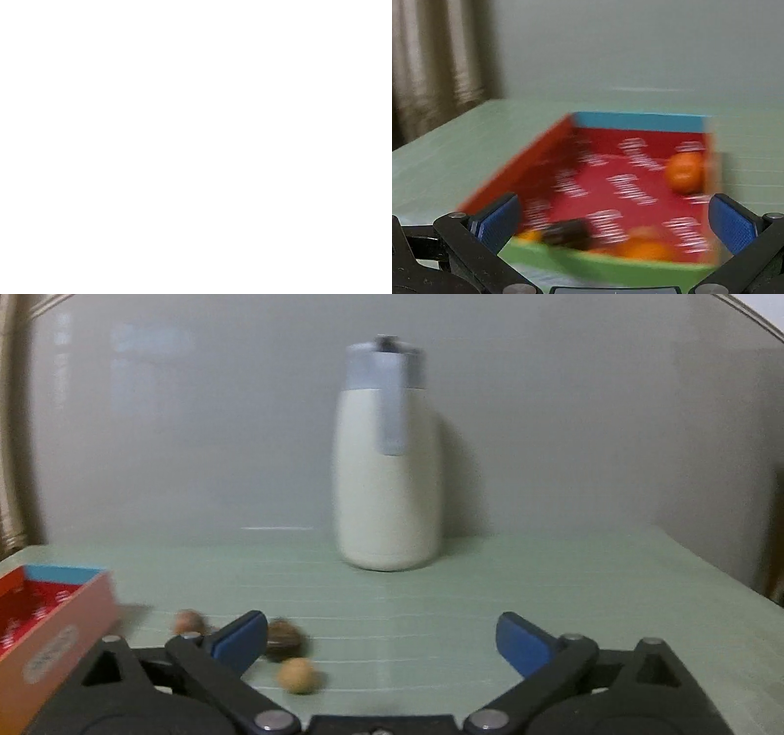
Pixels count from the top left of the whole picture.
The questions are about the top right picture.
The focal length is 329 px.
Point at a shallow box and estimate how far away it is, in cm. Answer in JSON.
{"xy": [546, 148], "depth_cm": 33.3}
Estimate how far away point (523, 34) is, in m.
0.695
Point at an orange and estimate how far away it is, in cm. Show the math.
Location: (685, 172)
Endpoints: (685, 152), (685, 195)
Apparent span = 195 - 152 = 43 px
Physical span ≈ 4.1 cm
Distance = focal length * physical span / apparent span = 329 * 4.1 / 43 = 31.4 cm
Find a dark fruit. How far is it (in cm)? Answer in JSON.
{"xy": [568, 231], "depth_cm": 20.8}
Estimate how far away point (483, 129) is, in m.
0.523
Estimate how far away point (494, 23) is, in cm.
71.2
